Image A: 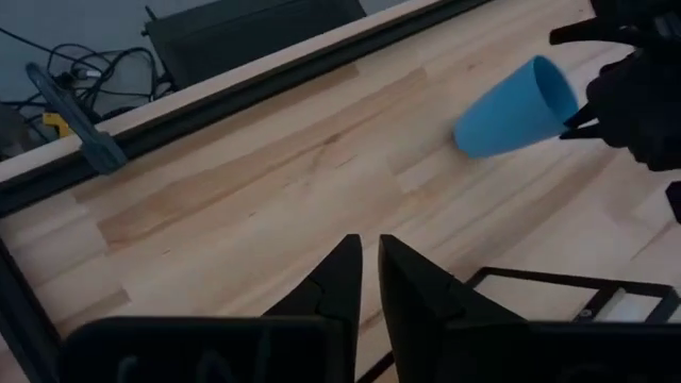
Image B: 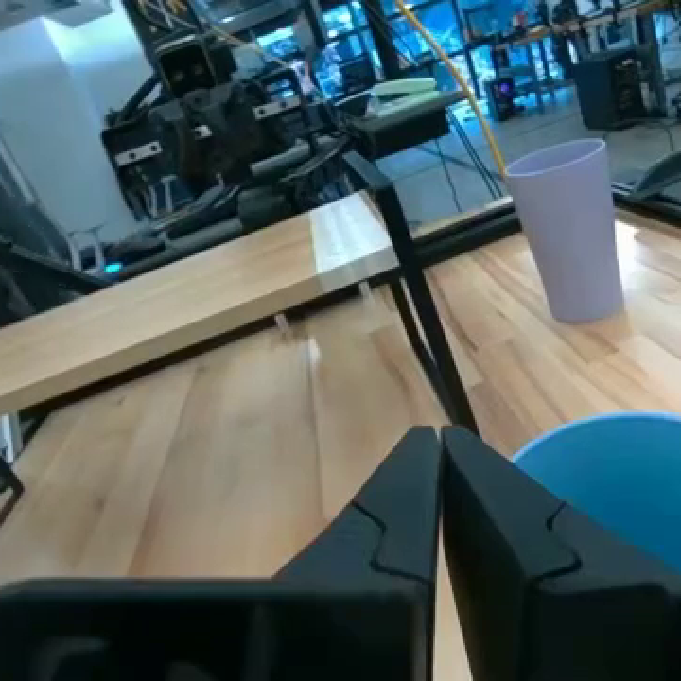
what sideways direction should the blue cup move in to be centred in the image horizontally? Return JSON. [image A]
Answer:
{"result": "left"}
